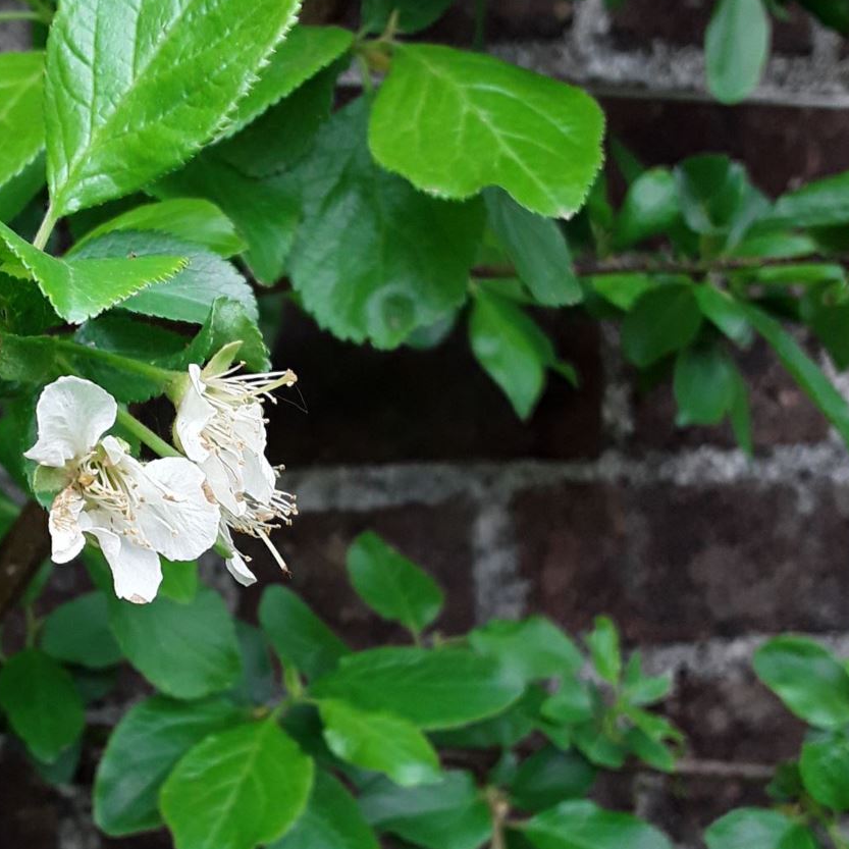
Q1. How far is the surface at <236, 772> from where the picture was taken? I need it in m. Answer in a sentence.
A1. Its depth is about 0.352 meters.

Q2. Please report the distance between the lens and the small green leaf near <485, 128>. I need it in m. Tell me briefly.
A2. Looks like 0.279 meters.

Q3. Give me the depth of the green leaf near <174, 22>. I need it in m. Tell me briefly.
A3. Roughly 0.210 meters from the viewpoint.

Q4. From the camera, how far is the surface at <133, 91>? I need it in m. Tell me briefly.
A4. Looks like 0.212 meters.

